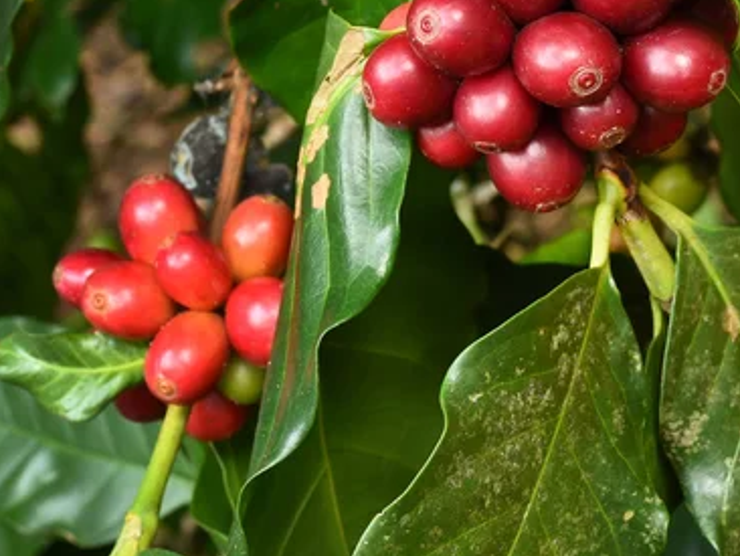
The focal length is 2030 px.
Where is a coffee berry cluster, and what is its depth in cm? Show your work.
Pixel: (548, 49)
Edge pixels: (362, 81), (734, 17)
Size in the image = √((734 − 362)² + (81 − 17)²) = 377 px
Physical size ≈ 5.0 cm
Distance from the camera = focal length × physical size ÷ size in the image = 2030 × 5.0 ÷ 377 = 26.9 cm
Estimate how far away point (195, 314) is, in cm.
31.5
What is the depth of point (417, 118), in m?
0.275
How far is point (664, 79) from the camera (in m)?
0.267
